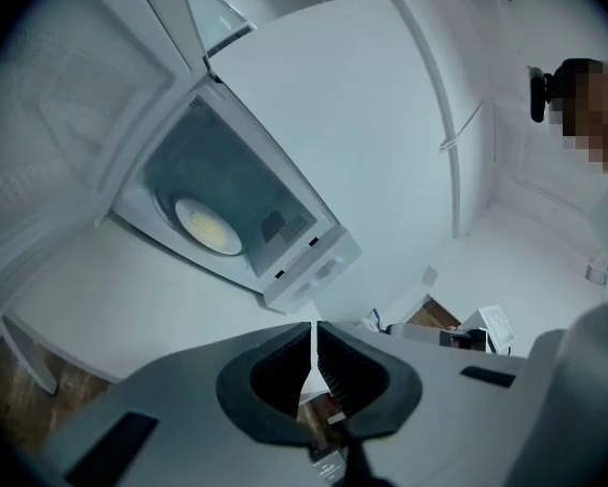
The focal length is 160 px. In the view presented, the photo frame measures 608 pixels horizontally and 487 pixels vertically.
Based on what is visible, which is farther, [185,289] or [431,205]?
[431,205]

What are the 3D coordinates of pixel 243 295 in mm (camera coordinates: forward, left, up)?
(361, 140, -119)

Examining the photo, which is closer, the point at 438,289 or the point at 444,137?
the point at 444,137

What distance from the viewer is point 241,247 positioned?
0.362 metres

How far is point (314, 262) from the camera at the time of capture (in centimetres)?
35.0

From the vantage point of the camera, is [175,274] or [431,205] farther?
[431,205]

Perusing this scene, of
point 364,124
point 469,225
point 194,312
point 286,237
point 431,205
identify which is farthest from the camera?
point 469,225

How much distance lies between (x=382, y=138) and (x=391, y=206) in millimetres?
425

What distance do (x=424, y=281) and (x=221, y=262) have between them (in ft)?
7.222

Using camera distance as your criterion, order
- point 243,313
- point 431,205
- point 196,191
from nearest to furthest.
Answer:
point 243,313
point 196,191
point 431,205

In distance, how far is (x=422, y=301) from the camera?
1706 millimetres

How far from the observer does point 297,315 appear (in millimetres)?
476

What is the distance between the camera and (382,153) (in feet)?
2.434

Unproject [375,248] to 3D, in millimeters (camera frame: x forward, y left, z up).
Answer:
(1083, -499, -39)

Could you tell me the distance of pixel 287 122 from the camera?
55.1cm

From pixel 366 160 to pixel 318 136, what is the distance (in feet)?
0.936

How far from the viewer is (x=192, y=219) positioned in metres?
0.281

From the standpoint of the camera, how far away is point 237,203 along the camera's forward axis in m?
0.498

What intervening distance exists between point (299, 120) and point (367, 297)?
142.4cm

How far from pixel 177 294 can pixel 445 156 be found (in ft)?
5.309

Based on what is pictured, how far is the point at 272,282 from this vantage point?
37.7 cm

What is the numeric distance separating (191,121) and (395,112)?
2.987 feet

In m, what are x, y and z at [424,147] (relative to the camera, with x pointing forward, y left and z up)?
(0.802, -0.769, 0.627)
